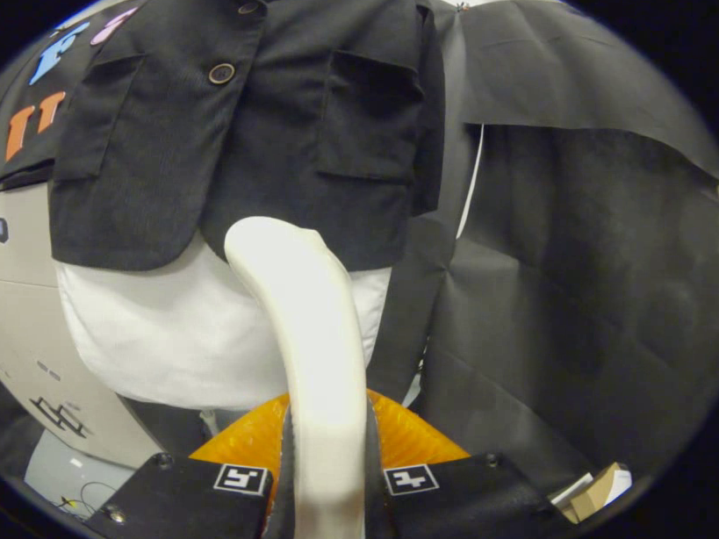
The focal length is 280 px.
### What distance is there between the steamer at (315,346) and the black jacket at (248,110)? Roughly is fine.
22 cm

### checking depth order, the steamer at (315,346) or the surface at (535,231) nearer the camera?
the steamer at (315,346)

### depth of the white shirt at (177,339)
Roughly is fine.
22 cm

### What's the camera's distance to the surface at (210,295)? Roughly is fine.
23 cm

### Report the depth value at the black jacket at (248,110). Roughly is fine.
19 cm

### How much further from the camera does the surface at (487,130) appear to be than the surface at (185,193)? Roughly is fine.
50 cm

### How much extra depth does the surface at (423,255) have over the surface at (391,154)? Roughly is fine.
56 cm

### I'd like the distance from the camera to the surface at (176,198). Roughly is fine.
18 cm

